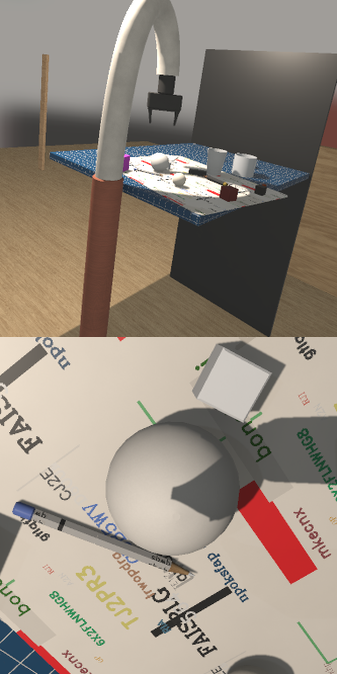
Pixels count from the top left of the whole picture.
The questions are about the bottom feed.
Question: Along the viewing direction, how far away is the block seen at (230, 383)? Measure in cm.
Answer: roughly 21.2 cm

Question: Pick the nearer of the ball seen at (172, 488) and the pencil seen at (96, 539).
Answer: the ball

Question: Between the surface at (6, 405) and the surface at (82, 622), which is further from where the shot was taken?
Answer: the surface at (82, 622)

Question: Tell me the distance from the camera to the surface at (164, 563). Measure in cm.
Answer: roughly 27.1 cm

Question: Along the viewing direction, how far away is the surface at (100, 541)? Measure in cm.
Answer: roughly 26.3 cm

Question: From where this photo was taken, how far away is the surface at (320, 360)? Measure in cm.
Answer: roughly 23.5 cm

